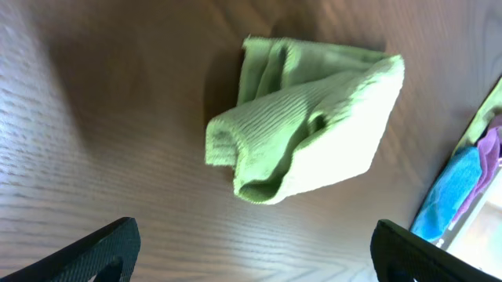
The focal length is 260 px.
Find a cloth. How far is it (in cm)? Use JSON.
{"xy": [305, 149], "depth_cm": 15.3}
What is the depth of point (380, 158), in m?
0.334
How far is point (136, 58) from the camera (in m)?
0.128
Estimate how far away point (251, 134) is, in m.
0.132
